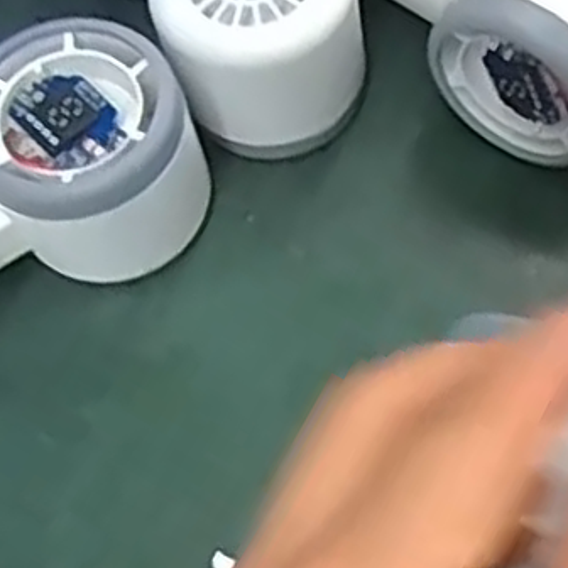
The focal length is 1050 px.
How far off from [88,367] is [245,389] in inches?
1.80

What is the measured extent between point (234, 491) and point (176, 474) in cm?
1.7

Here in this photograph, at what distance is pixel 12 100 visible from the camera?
290mm

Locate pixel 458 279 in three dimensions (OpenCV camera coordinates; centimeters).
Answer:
(5.1, -0.1, 30.3)

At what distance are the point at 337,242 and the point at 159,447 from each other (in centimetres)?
8.0

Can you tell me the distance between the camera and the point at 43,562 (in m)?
0.283

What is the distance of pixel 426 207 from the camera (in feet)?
1.033

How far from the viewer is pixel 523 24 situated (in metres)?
0.269

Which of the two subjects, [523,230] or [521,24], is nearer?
[521,24]

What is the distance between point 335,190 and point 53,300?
90mm

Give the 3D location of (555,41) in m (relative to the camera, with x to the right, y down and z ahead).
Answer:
(0.071, -0.063, 0.269)

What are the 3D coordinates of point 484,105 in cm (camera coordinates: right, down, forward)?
(6.0, -5.4, 31.1)

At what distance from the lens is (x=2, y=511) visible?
11.41 inches

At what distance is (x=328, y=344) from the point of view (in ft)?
0.981

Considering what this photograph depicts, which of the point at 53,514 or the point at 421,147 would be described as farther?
the point at 421,147

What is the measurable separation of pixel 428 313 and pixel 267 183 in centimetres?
6.8

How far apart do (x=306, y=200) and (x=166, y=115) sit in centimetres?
5.9

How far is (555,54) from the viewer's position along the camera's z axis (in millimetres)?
270

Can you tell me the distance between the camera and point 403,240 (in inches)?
12.28

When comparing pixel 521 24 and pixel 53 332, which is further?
pixel 53 332

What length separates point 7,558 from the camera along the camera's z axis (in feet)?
0.932
